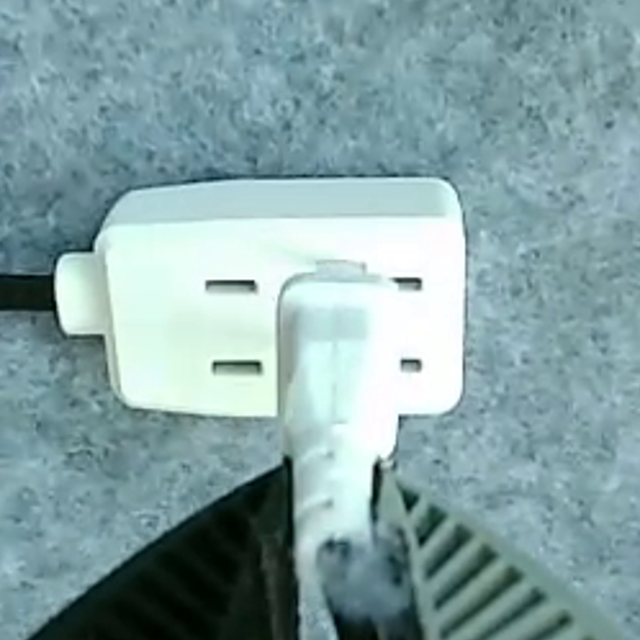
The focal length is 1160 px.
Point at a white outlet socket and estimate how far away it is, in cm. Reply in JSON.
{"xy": [176, 299], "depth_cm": 15.4}
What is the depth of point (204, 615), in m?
0.106
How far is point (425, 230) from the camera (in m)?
0.151
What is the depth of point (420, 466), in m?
0.190
